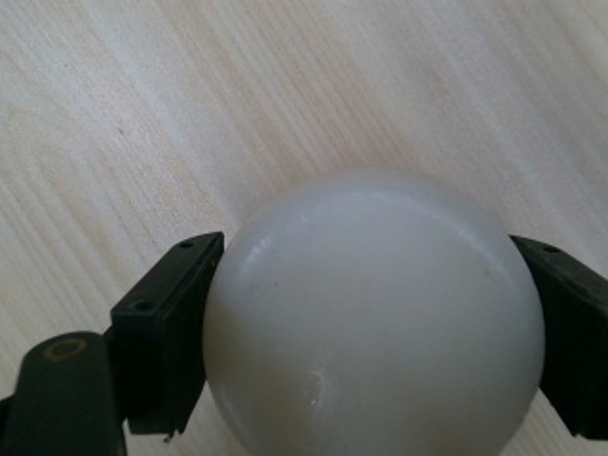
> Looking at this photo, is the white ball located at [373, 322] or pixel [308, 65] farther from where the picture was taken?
pixel [308, 65]
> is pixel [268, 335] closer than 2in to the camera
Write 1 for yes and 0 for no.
0
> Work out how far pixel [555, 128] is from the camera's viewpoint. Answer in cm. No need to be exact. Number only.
12
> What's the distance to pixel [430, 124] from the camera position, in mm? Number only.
120
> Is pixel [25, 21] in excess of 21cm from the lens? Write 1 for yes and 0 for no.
0
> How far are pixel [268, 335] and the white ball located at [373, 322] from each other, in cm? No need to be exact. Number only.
2
